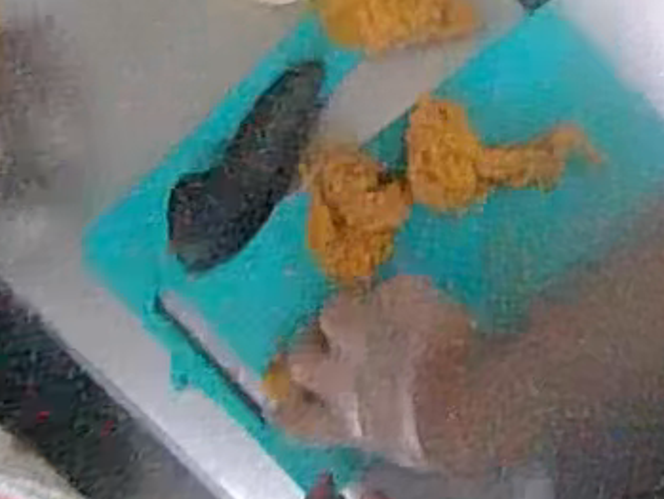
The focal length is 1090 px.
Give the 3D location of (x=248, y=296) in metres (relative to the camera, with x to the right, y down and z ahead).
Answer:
(-0.055, 0.031, 0.765)

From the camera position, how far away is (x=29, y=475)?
80.2 cm

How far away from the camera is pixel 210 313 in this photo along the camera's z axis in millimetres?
788

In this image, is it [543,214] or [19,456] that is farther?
[19,456]

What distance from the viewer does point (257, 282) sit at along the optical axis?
0.759 m

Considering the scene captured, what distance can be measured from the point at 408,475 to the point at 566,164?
0.216 metres

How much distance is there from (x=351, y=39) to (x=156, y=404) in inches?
13.98

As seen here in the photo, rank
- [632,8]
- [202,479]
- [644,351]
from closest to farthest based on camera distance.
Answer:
[644,351] → [632,8] → [202,479]

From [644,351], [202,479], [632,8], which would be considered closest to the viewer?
[644,351]

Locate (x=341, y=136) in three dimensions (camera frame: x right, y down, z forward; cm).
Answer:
(0.7, -7.6, 73.6)

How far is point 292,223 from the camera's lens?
0.745 meters

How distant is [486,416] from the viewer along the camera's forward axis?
0.663 metres

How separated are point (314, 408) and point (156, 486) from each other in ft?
0.674

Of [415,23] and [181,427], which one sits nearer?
[415,23]

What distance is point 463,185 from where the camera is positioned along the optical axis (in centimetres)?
69.0

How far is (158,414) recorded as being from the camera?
0.893 meters

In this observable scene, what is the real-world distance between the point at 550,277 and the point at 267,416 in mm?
234

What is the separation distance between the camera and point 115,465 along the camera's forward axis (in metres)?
0.883

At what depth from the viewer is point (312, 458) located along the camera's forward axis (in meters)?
0.754

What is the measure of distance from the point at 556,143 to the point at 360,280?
0.505 ft

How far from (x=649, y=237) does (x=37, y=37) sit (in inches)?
17.07

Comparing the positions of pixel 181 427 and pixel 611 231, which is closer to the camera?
pixel 611 231

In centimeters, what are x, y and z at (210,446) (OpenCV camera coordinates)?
(-9.2, 15.3, 89.7)
